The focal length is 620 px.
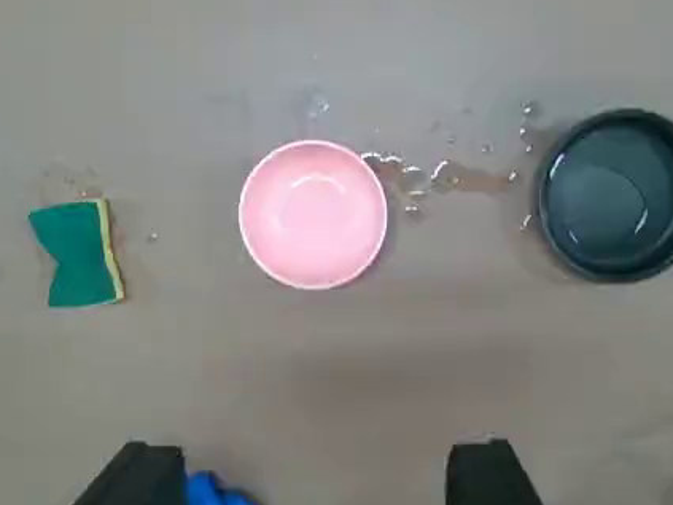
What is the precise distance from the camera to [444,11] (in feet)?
1.893

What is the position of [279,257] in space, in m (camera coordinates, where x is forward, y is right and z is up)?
(0.584, -0.053, -0.005)

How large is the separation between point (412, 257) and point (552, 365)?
183 mm

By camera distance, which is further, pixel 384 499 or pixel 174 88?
pixel 384 499

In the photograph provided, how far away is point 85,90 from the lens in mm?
604

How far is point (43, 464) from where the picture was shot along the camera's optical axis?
0.662 metres

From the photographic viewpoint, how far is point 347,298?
2.036 ft

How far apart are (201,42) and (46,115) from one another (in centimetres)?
16.8

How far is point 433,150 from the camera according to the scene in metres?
0.596

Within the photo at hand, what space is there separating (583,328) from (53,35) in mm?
594

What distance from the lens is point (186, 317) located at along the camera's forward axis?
2.072ft

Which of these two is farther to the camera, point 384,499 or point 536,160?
point 384,499

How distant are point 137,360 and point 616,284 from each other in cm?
49.4

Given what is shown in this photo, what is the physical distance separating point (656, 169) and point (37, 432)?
687 millimetres

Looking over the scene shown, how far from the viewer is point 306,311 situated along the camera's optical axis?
62.5 centimetres

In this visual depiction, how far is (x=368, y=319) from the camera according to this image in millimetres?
623

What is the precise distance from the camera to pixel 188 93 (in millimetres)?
599

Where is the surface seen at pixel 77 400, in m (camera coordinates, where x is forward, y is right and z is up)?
(0.650, -0.271, -0.155)

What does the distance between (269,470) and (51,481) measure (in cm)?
23.5

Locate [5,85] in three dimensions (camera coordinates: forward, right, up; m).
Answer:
(0.606, -0.320, 0.162)
